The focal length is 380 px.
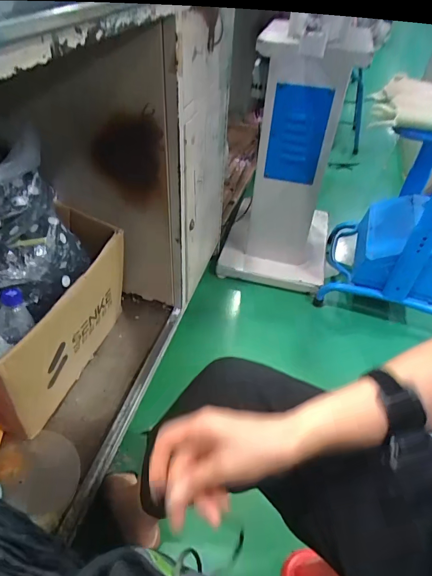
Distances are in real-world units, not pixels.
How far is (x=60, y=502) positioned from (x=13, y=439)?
0.531 ft

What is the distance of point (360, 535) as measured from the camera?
1.218 ft

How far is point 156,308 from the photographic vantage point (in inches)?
41.48

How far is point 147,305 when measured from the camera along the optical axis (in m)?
1.053

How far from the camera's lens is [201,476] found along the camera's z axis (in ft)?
1.039

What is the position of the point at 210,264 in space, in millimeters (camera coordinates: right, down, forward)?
(-19, -83, 1334)

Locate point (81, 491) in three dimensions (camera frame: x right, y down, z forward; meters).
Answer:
(-0.246, 0.371, 0.687)

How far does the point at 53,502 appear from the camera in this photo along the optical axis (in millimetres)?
692

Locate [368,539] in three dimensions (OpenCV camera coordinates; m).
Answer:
(0.149, 0.247, 0.369)

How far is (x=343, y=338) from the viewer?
4.126 ft

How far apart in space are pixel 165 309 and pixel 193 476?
751mm

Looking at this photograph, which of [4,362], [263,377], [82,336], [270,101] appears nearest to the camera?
[263,377]

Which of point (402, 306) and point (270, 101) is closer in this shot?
point (270, 101)

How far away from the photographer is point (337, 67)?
36.83 inches

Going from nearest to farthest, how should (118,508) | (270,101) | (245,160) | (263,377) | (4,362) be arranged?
(263,377) → (4,362) → (118,508) → (270,101) → (245,160)

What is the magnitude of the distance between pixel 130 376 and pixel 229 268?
1.827ft

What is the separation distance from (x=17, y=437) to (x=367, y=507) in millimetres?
674

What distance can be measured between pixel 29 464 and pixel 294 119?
3.298ft

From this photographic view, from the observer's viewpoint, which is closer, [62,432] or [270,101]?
[62,432]

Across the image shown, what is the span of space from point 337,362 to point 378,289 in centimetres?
28.5

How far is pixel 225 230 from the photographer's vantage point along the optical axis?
1492 mm

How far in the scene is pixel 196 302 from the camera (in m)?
1.255

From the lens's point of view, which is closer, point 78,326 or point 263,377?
point 263,377
